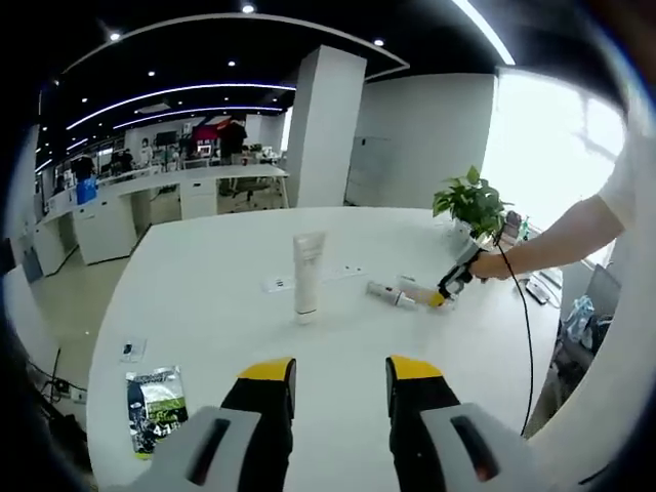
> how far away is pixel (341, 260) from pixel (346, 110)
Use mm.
2524 millimeters.
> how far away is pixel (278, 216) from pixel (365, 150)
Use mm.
2963 millimeters.
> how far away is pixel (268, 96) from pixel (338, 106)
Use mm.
4048 millimeters.
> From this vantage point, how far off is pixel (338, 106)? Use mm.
2216 millimeters.
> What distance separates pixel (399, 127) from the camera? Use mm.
2629 millimeters.
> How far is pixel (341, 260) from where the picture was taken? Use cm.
64.2 centimeters.
